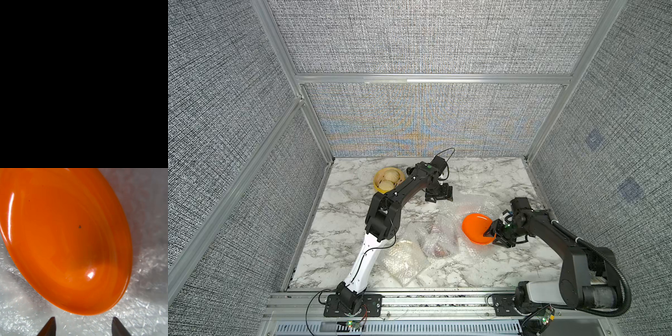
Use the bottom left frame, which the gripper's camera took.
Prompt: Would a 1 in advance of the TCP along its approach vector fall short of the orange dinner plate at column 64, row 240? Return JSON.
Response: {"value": true}

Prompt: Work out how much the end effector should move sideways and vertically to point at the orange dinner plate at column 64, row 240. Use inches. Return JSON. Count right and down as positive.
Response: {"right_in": -0.8, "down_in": -2.3}

